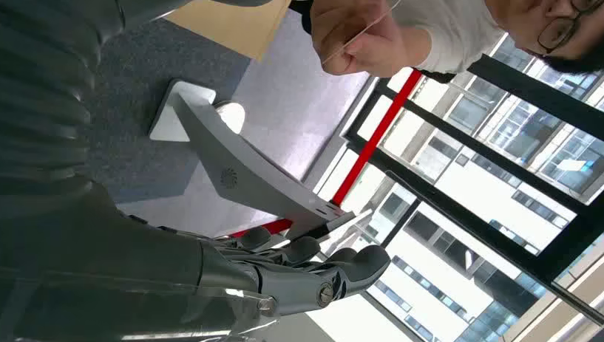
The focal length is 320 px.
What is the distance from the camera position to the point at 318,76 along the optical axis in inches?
100.75

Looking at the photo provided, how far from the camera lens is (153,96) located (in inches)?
57.30

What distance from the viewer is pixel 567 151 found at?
289.1 centimetres

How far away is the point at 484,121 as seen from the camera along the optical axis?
3.243 metres

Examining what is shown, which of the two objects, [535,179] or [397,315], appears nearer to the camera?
[535,179]

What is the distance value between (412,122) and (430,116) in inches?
9.49

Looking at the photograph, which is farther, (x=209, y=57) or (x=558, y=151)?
(x=558, y=151)

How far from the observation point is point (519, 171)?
2988mm

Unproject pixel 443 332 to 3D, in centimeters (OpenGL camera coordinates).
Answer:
(150.8, -172.8, -334.1)

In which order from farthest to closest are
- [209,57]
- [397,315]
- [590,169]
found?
[397,315] > [590,169] > [209,57]

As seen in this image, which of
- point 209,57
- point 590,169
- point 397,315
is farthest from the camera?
point 397,315

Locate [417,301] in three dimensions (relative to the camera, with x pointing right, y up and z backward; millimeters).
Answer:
(1272, -1442, -3467)

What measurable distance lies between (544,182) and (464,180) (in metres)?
0.669

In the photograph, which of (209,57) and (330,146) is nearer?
(209,57)

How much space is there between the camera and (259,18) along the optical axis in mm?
640

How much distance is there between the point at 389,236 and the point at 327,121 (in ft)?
4.958

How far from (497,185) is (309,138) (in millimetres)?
1914

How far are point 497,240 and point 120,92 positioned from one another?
317.2 cm

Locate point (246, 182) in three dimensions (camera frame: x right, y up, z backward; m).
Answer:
(-0.232, -0.047, -1.340)

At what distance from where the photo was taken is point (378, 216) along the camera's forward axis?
371.4cm

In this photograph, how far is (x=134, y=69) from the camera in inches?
51.42

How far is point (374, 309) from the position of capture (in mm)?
3465

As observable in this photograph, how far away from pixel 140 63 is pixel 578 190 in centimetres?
355.4
